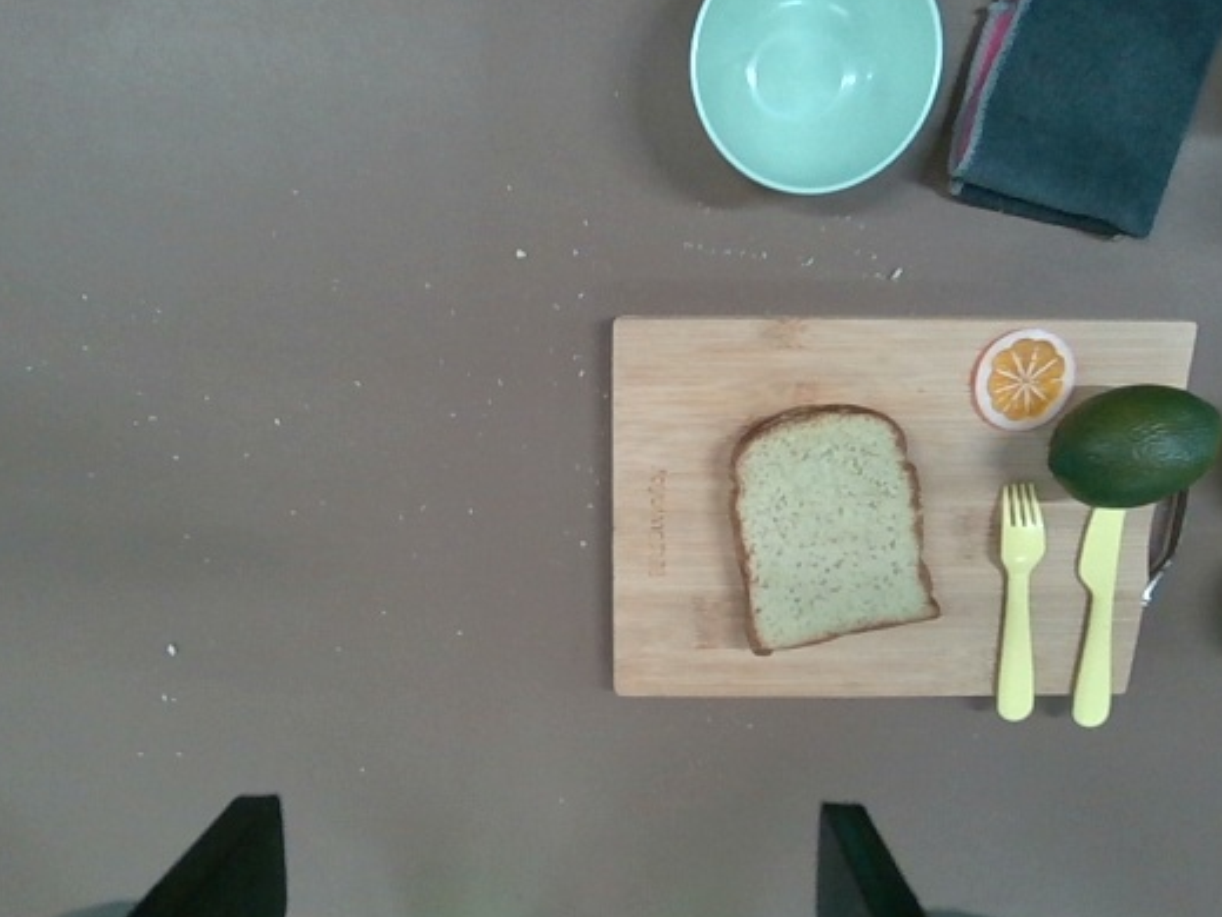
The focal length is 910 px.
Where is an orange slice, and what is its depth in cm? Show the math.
Pixel: (1023, 372)
Edge pixels: (1024, 330), (1024, 429)
Span in pixels = 429 - 330 = 99 px
Actual span ≈ 5.6 cm
Depth = focal length · actual span / span in pixels = 910 · 5.6 / 99 = 51.5 cm
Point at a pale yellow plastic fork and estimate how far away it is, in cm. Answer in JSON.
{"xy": [1023, 534], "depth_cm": 53.3}
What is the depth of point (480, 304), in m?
0.521
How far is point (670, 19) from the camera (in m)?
0.475
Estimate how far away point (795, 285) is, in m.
0.516
